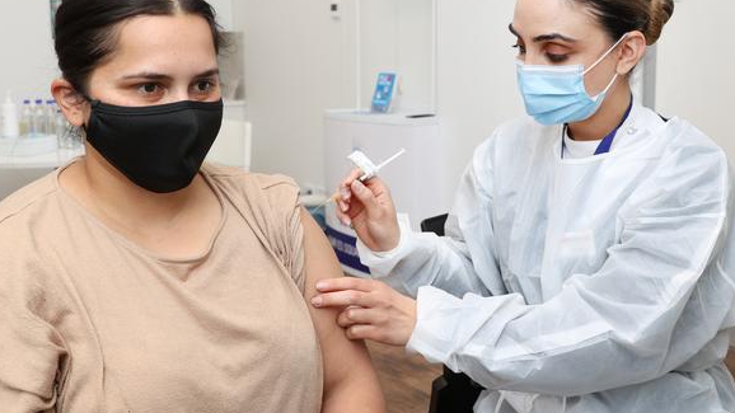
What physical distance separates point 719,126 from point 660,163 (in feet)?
5.37

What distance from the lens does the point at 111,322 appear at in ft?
3.49

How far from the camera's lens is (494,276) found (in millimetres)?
1539

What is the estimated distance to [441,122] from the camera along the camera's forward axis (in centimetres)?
357

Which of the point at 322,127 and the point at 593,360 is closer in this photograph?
the point at 593,360

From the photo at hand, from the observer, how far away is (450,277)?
1.50 meters

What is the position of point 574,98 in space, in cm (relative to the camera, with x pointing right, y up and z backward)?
(35, 18, -135)

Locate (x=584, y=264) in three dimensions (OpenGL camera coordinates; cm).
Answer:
(36, -10, -131)

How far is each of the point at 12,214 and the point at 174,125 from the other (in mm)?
254

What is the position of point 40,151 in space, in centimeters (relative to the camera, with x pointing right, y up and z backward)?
(-144, 24, -345)

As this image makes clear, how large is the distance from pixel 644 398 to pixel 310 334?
1.78ft

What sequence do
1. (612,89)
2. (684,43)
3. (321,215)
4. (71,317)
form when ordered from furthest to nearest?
1. (321,215)
2. (684,43)
3. (612,89)
4. (71,317)

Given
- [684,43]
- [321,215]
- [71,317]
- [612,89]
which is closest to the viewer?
[71,317]

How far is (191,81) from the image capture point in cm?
116

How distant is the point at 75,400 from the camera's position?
103 cm

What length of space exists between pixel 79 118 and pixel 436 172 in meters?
2.54

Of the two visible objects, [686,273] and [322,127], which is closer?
[686,273]

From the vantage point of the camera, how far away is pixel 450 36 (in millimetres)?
3454

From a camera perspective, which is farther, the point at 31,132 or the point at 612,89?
the point at 31,132

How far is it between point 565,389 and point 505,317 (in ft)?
0.46

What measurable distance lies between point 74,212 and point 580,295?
765 millimetres

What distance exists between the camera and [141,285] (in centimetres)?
110

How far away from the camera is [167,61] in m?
1.12
